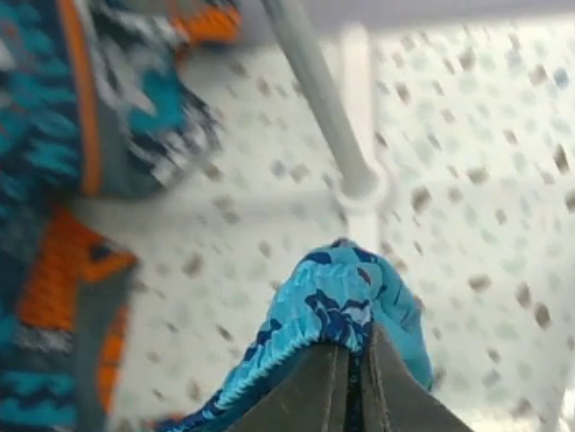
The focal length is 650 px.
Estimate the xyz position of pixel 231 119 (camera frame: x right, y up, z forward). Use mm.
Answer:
(-58, 102, 711)

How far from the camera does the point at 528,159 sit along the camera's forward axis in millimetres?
599

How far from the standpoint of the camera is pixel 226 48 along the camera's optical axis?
2.476ft

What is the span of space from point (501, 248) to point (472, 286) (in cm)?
4.5

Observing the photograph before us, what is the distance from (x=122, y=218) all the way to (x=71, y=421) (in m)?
0.209

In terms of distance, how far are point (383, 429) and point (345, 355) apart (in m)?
0.035

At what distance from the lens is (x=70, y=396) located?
60.6 centimetres

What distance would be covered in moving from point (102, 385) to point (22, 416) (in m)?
0.073

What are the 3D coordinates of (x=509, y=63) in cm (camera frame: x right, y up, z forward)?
(22.6, 15.5, 64.8)

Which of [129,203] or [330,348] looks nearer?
[330,348]

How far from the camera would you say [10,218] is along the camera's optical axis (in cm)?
56.1

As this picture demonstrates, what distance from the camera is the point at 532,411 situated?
504 millimetres

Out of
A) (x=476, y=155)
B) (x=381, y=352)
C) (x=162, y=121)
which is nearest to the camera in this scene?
(x=381, y=352)

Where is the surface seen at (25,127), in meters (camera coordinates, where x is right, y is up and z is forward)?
(-0.208, 0.070, 0.549)

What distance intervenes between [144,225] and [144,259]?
0.127 feet

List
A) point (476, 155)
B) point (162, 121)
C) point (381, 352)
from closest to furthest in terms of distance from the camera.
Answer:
point (381, 352) → point (476, 155) → point (162, 121)

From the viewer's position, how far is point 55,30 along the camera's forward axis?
1.823 feet

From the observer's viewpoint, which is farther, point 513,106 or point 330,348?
point 513,106

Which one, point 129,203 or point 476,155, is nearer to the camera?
point 476,155

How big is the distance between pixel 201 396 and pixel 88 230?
220 mm

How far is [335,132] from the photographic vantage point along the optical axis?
51.2 centimetres

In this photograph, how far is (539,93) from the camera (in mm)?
625

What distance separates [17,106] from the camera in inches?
21.18
